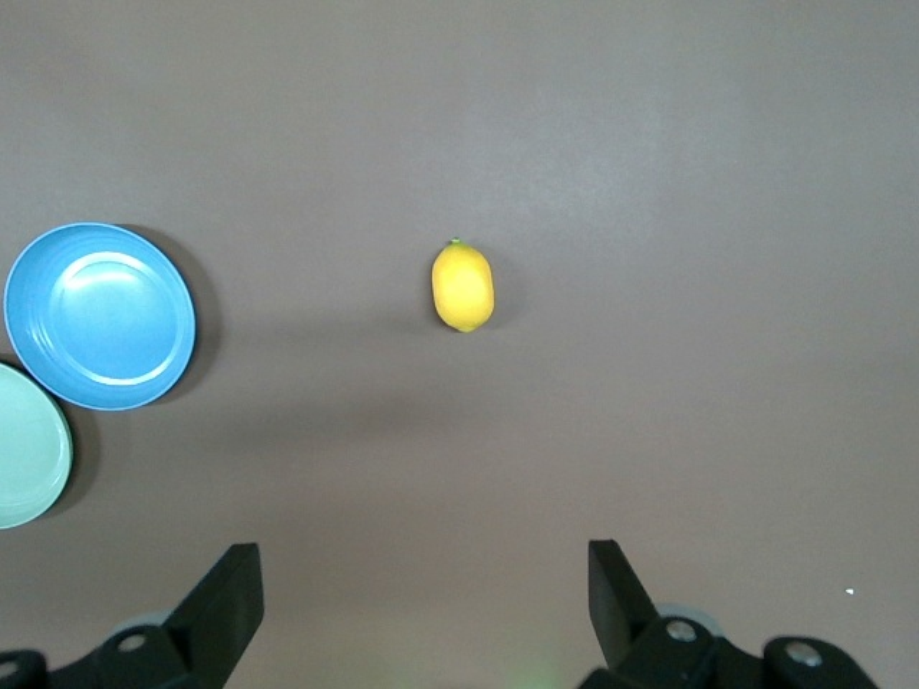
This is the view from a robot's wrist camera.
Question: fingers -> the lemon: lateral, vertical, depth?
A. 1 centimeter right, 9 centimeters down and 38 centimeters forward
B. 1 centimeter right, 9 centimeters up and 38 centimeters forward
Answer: B. 1 centimeter right, 9 centimeters up and 38 centimeters forward

